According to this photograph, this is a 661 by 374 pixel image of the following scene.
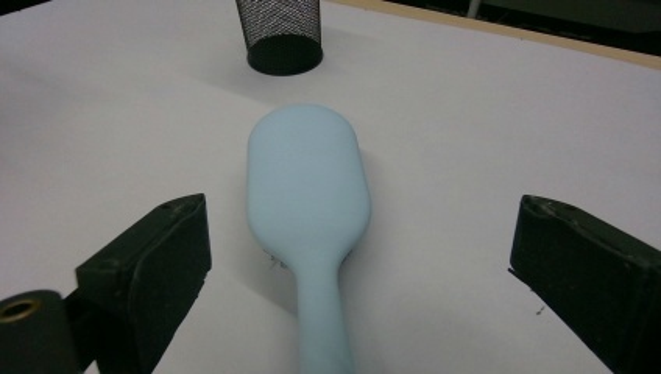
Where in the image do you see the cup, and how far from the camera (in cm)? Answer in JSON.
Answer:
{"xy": [282, 31], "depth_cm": 31.4}

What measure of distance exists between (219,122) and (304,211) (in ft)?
0.519

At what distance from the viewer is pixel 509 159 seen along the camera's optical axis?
0.863 ft

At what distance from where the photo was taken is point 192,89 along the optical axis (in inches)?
12.95

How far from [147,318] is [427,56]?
1.241 feet

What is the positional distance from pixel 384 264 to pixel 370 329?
0.040 m

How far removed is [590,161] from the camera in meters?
0.262

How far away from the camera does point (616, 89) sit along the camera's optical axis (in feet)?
1.076

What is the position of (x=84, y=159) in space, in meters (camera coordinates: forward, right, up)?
(0.263, -0.191, 0.021)

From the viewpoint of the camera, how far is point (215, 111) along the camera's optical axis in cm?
30.6

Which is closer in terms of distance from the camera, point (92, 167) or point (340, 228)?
point (340, 228)

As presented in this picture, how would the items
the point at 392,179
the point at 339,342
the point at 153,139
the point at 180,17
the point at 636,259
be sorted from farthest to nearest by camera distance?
the point at 180,17 → the point at 153,139 → the point at 392,179 → the point at 339,342 → the point at 636,259

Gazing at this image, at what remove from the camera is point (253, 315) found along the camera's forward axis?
0.182 meters

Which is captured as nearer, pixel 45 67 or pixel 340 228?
pixel 340 228

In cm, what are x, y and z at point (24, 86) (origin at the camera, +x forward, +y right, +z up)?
(33.2, -30.2, 9.9)

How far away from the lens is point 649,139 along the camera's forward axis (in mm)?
278

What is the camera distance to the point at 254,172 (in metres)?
0.202

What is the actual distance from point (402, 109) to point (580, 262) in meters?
0.253
